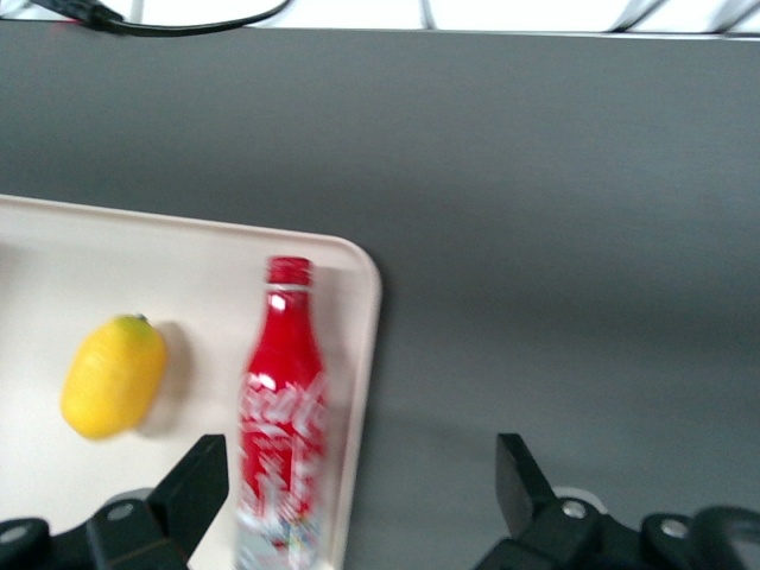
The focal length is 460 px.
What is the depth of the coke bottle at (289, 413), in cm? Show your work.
Real size ≈ 5.2 cm
Edges: (240, 412), (329, 415)
Size in the image = √((329 - 240)² + (415 - 412)²) = 89 px
Distance from the camera = focal length × real size / size in the image = 460 × 5.2 / 89 = 26.9 cm
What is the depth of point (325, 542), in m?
0.298
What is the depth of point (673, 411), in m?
0.282
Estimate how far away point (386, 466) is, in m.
0.299
